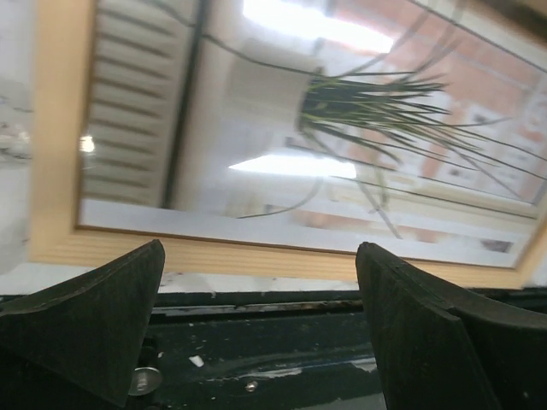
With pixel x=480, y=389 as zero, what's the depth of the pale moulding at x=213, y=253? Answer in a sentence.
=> The camera's distance to the pale moulding at x=213, y=253 is greater than its distance to pixel x=480, y=389 by 6.7 in.
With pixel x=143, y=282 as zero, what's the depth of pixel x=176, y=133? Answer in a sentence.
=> The camera's distance to pixel x=176, y=133 is greater than its distance to pixel x=143, y=282 by 2.7 in.
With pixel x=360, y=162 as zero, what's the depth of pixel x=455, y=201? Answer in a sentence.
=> The camera's distance to pixel x=455, y=201 is greater than its distance to pixel x=360, y=162 by 2.0 in.
